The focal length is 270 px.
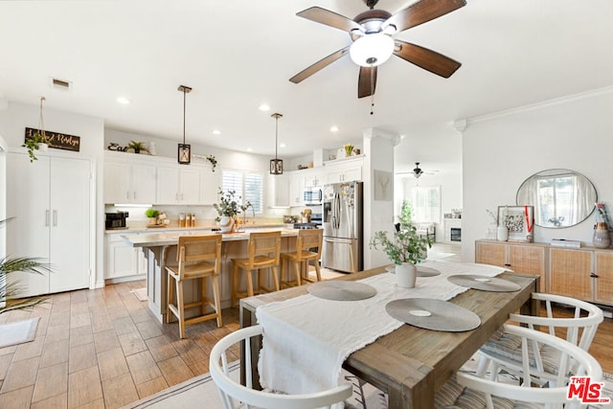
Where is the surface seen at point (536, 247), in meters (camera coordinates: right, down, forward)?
(2.80, 0.52, 3.28)

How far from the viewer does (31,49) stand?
237 cm

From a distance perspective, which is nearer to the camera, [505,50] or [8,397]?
[8,397]

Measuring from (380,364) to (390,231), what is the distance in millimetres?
4590

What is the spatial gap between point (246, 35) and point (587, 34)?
272 centimetres

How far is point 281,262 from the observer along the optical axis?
151 inches

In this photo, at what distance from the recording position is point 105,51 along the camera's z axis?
2391 mm

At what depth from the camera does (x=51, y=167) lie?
376 cm

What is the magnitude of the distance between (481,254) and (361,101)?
2.66 meters

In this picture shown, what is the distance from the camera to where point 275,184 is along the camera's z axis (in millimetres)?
6730

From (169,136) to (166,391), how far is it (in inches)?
182

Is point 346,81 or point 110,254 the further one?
point 110,254

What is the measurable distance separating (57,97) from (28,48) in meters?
1.26

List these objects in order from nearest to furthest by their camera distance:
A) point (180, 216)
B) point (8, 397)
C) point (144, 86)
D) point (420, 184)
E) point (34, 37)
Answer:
point (8, 397)
point (34, 37)
point (144, 86)
point (180, 216)
point (420, 184)

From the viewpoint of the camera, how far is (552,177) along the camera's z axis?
3.49 metres

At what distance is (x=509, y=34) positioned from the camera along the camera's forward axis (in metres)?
2.13

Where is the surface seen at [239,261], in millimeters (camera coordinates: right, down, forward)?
(-794, 674, 3215)

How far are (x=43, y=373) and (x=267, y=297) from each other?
201cm

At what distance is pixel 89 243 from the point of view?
4.05 meters

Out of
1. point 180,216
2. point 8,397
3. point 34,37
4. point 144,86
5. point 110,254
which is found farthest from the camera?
point 180,216

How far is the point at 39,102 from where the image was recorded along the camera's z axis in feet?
11.7

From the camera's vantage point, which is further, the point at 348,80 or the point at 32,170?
the point at 32,170

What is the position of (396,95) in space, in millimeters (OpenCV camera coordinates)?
(1101, -1343, 3314)
